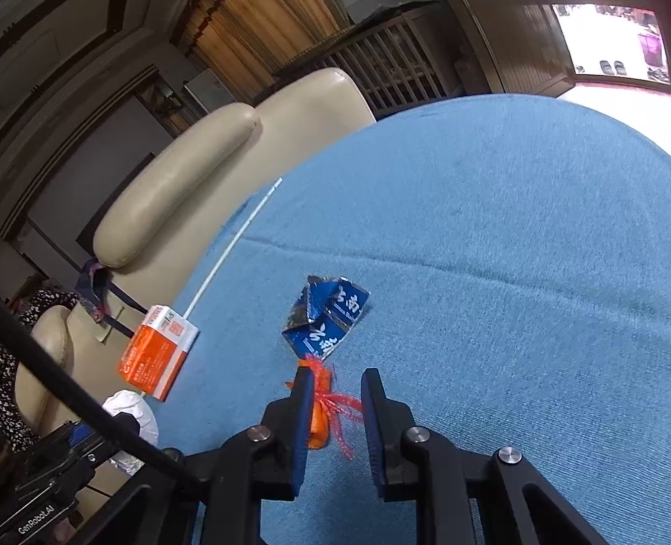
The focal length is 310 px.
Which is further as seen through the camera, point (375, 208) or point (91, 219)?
point (91, 219)

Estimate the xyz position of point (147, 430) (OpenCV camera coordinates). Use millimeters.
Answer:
(-122, 99, 149)

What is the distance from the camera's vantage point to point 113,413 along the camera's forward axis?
13.8cm

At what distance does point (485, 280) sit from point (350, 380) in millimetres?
138

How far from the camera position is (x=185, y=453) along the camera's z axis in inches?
10.94

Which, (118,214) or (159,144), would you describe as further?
(159,144)

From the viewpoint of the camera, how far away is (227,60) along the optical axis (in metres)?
3.214

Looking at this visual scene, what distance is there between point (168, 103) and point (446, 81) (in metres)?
4.038

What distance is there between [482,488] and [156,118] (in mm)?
5046

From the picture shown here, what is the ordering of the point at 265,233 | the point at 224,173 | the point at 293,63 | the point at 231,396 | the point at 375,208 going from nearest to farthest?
1. the point at 231,396
2. the point at 375,208
3. the point at 265,233
4. the point at 224,173
5. the point at 293,63

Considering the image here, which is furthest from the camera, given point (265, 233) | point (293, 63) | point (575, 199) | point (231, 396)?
point (293, 63)

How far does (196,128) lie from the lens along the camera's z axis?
25.21 inches

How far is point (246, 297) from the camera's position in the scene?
1.401 ft

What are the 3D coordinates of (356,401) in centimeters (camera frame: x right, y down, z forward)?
(1.7, 9.9, 22.0)

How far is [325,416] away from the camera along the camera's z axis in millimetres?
217

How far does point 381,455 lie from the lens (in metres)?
0.072

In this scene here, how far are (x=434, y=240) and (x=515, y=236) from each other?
83mm

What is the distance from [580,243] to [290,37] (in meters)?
3.496

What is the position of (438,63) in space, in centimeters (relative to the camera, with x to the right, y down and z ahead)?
(65.2, -136.3, 154.1)

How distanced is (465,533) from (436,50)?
2184 mm

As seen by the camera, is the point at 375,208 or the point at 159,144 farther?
the point at 159,144

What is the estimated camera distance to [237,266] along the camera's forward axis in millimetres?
521

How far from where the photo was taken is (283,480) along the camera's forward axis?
6.2cm
